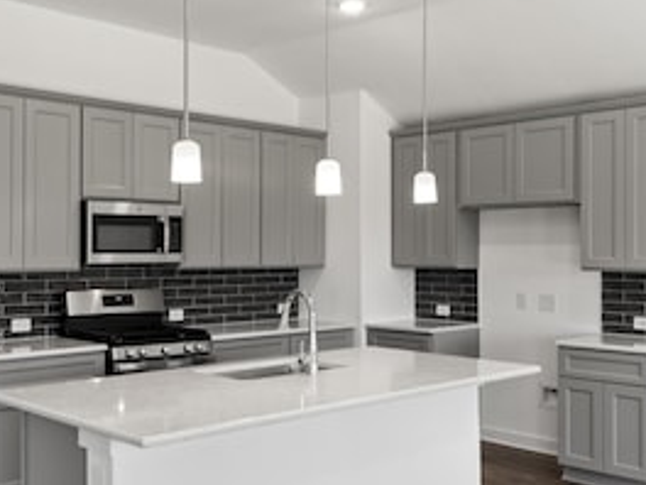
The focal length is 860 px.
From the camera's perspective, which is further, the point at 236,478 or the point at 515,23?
the point at 515,23

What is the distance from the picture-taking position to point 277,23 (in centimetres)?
573

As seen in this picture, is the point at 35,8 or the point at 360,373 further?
the point at 35,8

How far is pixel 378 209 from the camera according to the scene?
22.0 feet

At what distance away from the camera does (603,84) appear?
5508mm

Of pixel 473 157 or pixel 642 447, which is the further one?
pixel 473 157

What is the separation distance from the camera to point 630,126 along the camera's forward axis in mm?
5409

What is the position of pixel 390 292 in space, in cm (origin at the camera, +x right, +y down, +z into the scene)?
(52, 40, 681)

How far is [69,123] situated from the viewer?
5.12 meters

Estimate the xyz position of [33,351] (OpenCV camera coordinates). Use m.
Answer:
(-1.59, 0.60, 4.61)

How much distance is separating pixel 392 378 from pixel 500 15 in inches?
103

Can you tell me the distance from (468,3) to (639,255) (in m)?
1.86

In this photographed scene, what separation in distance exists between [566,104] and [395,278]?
1909 millimetres

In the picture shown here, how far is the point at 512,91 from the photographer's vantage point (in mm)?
5924

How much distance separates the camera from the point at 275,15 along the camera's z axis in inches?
219

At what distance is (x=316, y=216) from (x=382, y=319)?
3.13 feet

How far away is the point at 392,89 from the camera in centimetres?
640

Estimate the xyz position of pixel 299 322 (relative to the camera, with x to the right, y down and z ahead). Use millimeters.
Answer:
(-182, 608, 6511)

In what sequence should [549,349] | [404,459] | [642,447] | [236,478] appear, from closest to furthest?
1. [236,478]
2. [404,459]
3. [642,447]
4. [549,349]

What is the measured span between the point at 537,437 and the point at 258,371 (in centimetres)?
309

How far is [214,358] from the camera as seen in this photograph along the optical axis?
5506mm

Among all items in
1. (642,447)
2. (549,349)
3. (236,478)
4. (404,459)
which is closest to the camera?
(236,478)

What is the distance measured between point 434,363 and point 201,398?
4.53 feet
